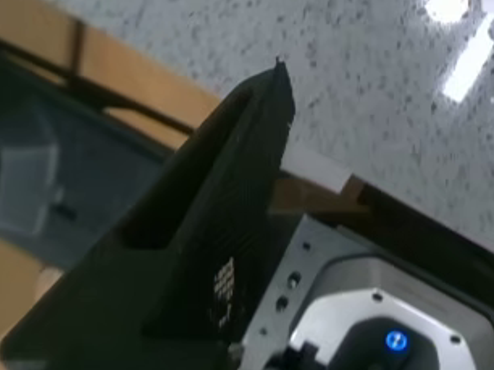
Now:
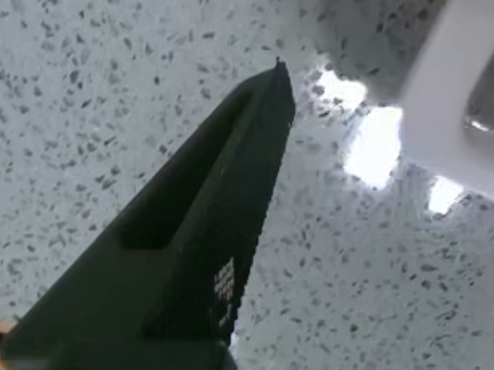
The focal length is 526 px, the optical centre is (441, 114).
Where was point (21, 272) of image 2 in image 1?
[199, 36]
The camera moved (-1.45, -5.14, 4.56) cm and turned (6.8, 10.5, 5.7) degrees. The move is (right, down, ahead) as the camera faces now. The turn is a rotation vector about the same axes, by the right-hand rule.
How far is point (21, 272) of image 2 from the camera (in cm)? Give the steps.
Same point in image 1: (199, 36)
Lens distortion: too large to triangulate
Estimated depth ≈ 18.6 cm
